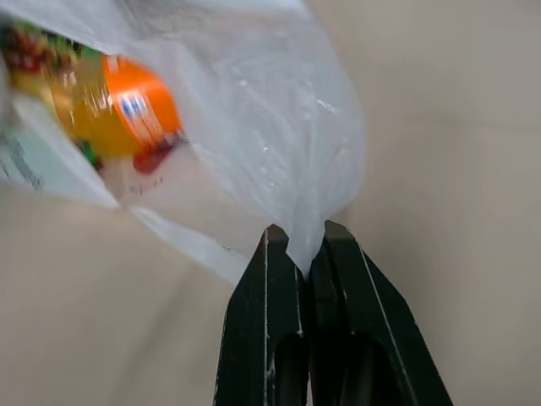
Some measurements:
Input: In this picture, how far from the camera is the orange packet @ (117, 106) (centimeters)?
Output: 15.4 centimeters.
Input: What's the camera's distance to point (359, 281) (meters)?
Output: 0.065 meters.
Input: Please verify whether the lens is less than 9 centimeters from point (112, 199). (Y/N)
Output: N.
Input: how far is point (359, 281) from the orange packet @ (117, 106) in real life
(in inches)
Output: 5.4 inches.
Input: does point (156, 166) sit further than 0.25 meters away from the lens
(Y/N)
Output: N.
